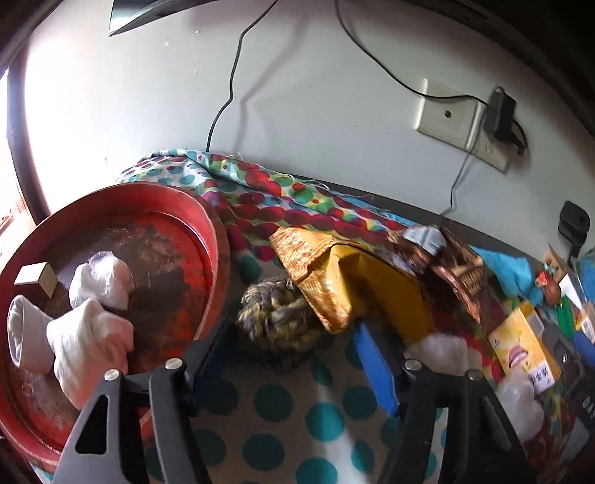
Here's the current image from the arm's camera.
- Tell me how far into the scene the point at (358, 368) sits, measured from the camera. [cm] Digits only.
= 14.0
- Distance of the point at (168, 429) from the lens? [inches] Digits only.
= 1.6
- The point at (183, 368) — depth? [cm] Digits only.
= 6.8
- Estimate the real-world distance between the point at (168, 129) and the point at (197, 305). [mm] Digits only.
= 394
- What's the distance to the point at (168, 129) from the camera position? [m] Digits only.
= 0.356
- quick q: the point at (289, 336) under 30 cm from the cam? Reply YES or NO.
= YES
